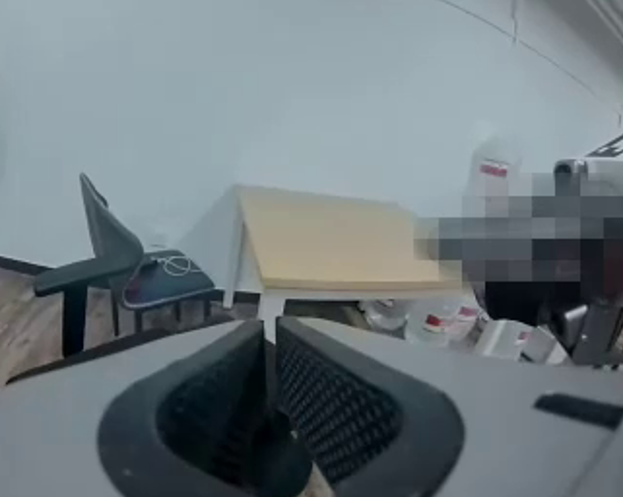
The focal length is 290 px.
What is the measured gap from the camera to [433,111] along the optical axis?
169.8cm

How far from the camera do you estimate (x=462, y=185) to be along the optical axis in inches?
79.04

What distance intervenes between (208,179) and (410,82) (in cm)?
133.5

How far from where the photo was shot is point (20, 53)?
2.738 feet

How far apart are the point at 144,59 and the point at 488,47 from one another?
224.8cm

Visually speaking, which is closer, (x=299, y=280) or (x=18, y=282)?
(x=299, y=280)

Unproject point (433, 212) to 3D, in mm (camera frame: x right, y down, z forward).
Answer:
(853, -222, 2014)

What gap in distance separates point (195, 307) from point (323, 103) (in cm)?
136.3

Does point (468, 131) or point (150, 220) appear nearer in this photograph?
point (150, 220)

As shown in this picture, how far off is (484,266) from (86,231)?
5.939ft

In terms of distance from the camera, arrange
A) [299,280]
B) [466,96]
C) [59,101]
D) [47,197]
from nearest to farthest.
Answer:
[299,280]
[59,101]
[47,197]
[466,96]

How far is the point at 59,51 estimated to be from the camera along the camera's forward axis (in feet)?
3.003

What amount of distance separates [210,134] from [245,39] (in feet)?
1.769

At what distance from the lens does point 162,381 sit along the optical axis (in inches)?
3.00

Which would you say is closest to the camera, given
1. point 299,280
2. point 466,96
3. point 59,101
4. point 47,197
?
point 299,280

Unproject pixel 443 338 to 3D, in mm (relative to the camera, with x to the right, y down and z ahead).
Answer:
(747, 530, 1681)

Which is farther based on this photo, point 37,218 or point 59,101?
point 37,218

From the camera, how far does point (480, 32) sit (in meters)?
1.572

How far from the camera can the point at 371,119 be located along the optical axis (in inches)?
62.65

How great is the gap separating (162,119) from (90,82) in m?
0.442

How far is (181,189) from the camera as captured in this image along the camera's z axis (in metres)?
1.434

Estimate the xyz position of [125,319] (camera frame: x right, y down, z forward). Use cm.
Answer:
(-93.3, 41.3, 136.1)

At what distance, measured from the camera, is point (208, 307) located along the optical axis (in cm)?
135.2
